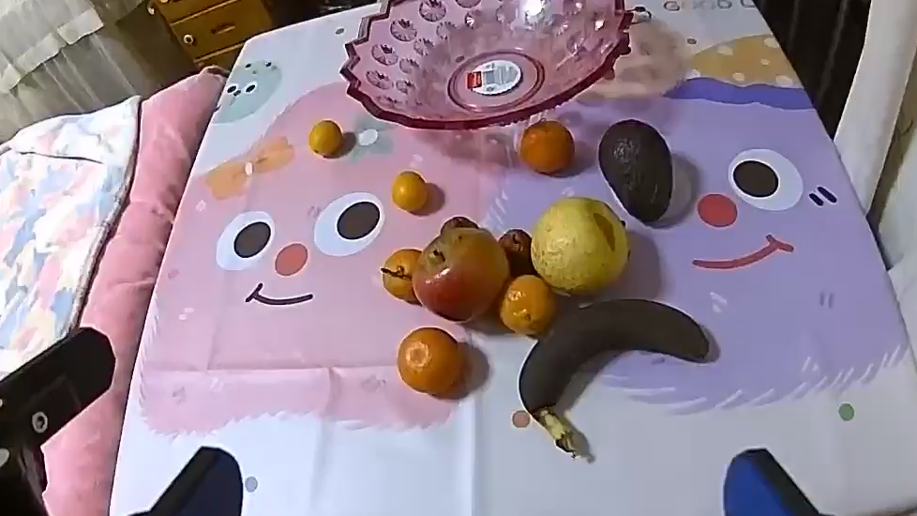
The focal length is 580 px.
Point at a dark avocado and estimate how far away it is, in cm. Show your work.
Location: (637, 167)
Endpoints: (616, 122), (663, 216)
Size in the image = sqrt((663 - 616)^2 + (216 - 122)^2) = 105 px
True size: about 8.2 cm
Distance from the camera = focal length * true size / size in the image = 580 * 8.2 / 105 = 45.3 cm
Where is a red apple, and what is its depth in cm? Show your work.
Location: (460, 270)
Endpoints: (439, 315), (483, 228)
Size in the image = sqrt((483 - 439)^2 + (315 - 228)^2) = 97 px
True size: about 6.6 cm
Distance from the camera = focal length * true size / size in the image = 580 * 6.6 / 97 = 39.5 cm
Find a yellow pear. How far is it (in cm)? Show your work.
Location: (580, 245)
Endpoints: (580, 197), (580, 295)
Size in the image = 295 - 197 = 98 px
True size: about 6.6 cm
Distance from the camera = focal length * true size / size in the image = 580 * 6.6 / 98 = 39.1 cm
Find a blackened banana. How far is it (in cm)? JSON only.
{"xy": [609, 324], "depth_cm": 38.0}
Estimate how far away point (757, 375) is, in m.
0.362
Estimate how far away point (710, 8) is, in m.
0.562
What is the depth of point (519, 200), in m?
0.475
